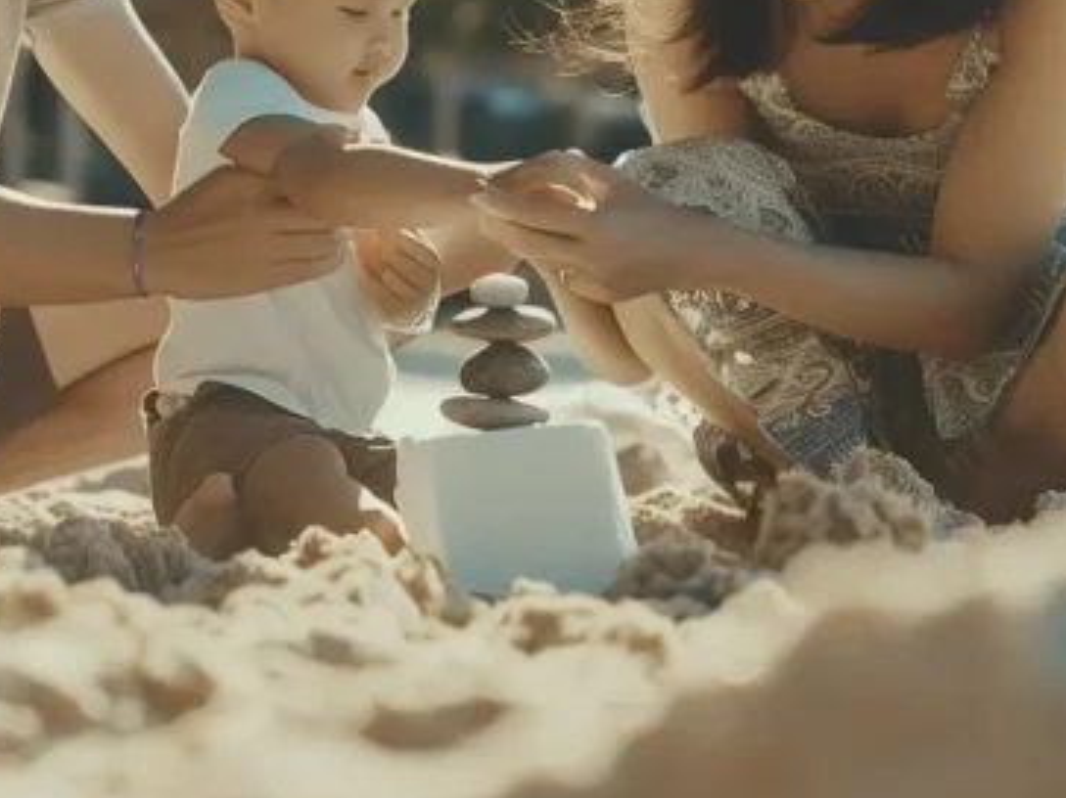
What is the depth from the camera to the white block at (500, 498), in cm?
302.1
